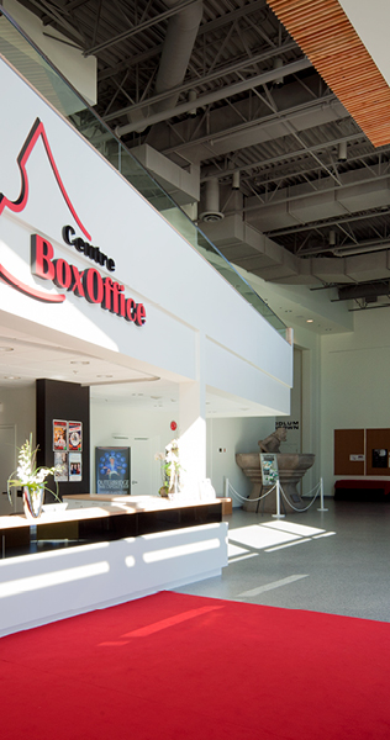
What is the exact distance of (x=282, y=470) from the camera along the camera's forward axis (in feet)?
57.0

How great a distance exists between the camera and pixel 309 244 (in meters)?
17.0

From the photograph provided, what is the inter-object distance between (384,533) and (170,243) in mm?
8327

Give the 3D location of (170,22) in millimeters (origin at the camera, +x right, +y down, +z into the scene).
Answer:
(-313, -4518, 7570)

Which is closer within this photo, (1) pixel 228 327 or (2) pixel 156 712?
(2) pixel 156 712

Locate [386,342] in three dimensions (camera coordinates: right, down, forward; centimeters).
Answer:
(714, -103, 2167)

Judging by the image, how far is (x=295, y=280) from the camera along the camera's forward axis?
1673 centimetres

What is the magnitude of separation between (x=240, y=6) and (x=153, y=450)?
10206 mm

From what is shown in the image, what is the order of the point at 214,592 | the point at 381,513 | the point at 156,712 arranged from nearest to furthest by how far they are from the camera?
the point at 156,712 < the point at 214,592 < the point at 381,513

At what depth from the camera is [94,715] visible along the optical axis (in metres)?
3.33

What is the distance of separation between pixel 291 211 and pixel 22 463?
9.38 m

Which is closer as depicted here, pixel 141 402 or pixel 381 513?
pixel 141 402

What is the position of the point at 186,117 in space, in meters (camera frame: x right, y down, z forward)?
(-0.15, -4.56, 10.52)

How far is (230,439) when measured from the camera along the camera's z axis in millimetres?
18328

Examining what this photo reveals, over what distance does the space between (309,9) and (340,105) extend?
20.4ft

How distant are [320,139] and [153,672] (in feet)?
33.0

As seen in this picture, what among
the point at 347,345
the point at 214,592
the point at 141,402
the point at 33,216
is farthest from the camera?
the point at 347,345

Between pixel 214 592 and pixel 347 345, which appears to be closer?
pixel 214 592

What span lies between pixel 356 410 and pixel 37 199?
19195mm

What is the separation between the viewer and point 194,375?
7.99 meters

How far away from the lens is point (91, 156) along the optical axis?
17.5 feet

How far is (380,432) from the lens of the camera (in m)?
21.5

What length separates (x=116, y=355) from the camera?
5.91 m
